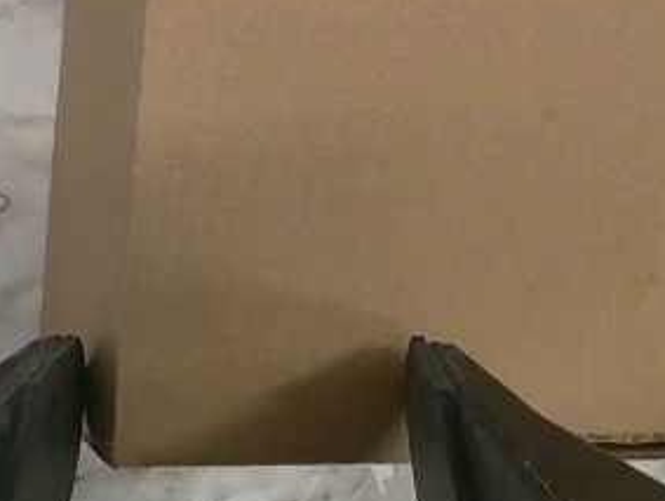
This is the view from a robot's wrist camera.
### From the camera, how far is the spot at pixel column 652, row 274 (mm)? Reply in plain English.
The spot at pixel column 652, row 274 is at a depth of 177 millimeters.

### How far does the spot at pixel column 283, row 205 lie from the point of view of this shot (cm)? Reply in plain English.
In camera coordinates, the spot at pixel column 283, row 205 has a depth of 14.6 centimeters.

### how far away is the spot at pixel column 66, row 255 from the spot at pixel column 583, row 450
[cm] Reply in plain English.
Between the spot at pixel column 583, row 450 and the spot at pixel column 66, row 255, the distance is 10.7 centimeters.

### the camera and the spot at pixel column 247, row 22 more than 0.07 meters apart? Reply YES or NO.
YES

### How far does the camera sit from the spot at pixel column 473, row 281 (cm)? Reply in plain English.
Looking through the camera, the spot at pixel column 473, row 281 is about 16.1 centimeters away.

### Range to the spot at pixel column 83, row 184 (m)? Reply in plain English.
Relative to the camera, the spot at pixel column 83, row 184 sits at a depth of 0.164 meters.

